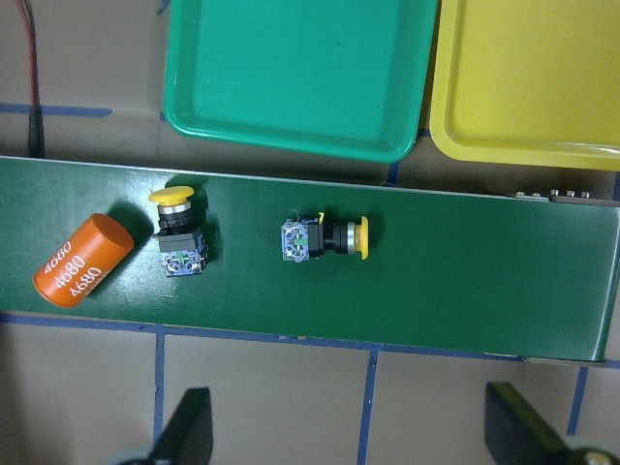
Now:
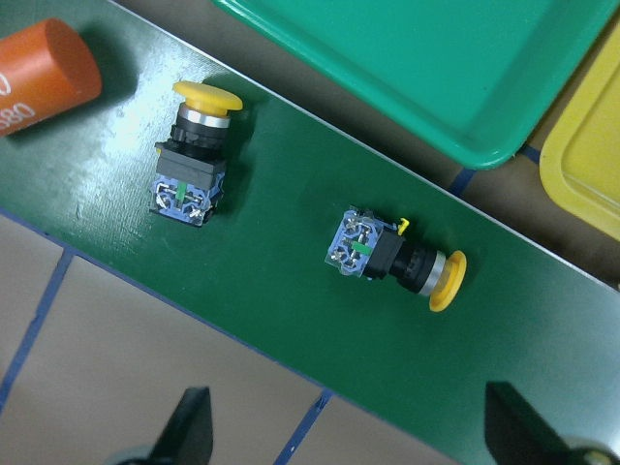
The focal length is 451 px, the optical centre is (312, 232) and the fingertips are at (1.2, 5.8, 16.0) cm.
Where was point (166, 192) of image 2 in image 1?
[172, 261]
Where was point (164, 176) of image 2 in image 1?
[166, 253]
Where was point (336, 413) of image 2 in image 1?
[386, 363]
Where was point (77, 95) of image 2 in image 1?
[122, 251]
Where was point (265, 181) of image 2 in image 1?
[229, 228]
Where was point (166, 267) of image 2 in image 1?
[194, 308]
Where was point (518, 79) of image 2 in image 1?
[398, 91]
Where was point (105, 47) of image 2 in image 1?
[128, 216]
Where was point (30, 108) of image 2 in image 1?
[97, 269]
